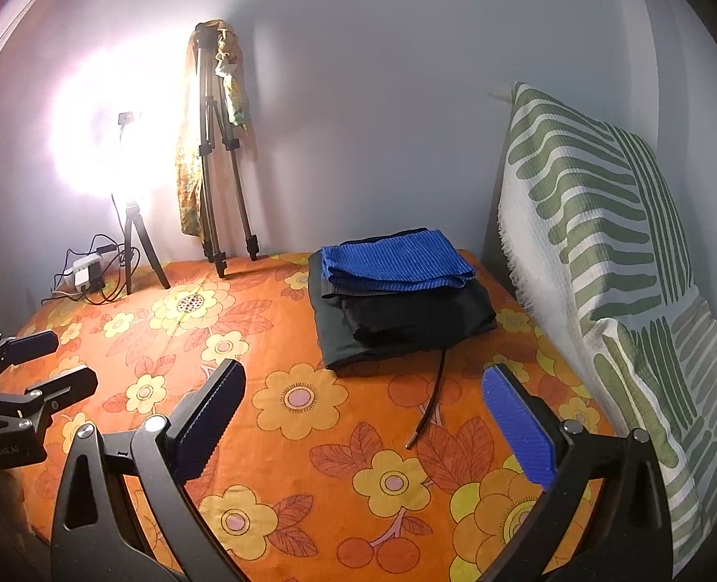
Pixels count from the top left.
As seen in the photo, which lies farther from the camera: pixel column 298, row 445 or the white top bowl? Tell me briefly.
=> I can't spot any white top bowl.
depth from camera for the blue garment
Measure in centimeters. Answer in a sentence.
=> Seen from the camera, the blue garment lies at a depth of 42.4 centimeters.
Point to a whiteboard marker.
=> I can't answer that: there isn't a whiteboard marker in the photo.
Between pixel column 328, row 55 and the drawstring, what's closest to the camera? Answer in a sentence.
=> Comparing pixel column 328, row 55 with the drawstring, the nearer to the camera is the drawstring.
